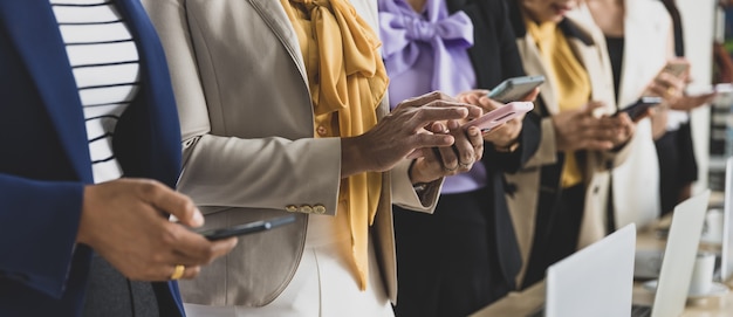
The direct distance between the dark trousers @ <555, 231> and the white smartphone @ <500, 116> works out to 1.2 m.
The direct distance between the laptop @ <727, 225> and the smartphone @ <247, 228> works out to 1.4 m.
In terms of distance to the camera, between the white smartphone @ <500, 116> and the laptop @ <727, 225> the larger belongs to the laptop.
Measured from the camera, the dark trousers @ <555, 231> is 3.2 m away.
